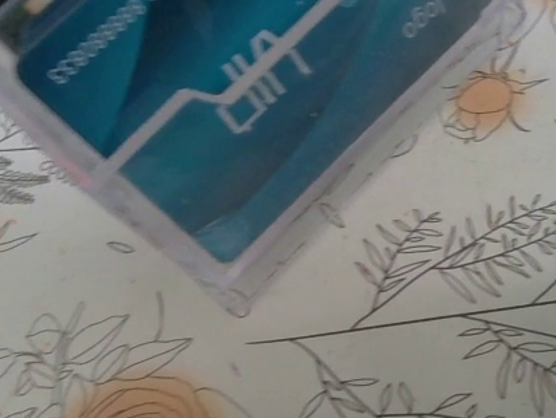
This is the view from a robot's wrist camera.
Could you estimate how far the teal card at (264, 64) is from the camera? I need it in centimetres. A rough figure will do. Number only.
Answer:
11
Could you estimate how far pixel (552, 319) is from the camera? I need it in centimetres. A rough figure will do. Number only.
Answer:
11
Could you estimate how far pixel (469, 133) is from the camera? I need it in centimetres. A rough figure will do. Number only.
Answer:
13
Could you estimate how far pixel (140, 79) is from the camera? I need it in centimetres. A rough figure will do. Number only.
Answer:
10
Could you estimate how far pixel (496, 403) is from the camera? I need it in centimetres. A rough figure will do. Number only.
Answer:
11
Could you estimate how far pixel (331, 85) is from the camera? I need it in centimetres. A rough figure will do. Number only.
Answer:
11
